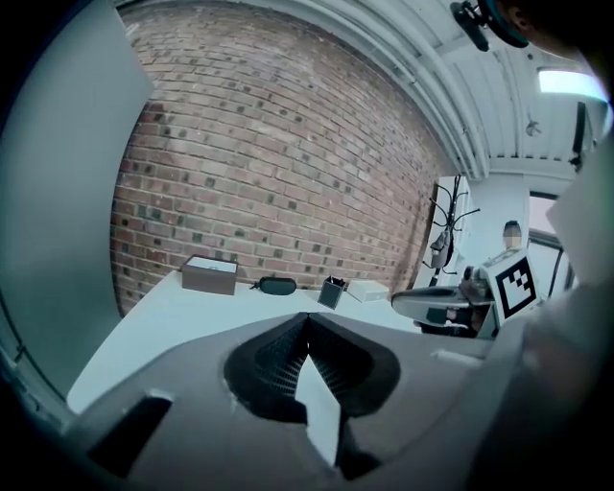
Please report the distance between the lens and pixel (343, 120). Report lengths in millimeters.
Around 651 mm.
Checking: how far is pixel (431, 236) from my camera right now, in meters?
1.136 m or so.
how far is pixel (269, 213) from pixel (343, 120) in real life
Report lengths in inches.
They're about 26.2 in apart.
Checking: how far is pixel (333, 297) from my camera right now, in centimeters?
Around 60.7 cm.
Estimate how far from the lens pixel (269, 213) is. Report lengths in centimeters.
61.7 cm.
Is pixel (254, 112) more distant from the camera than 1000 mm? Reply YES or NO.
NO.
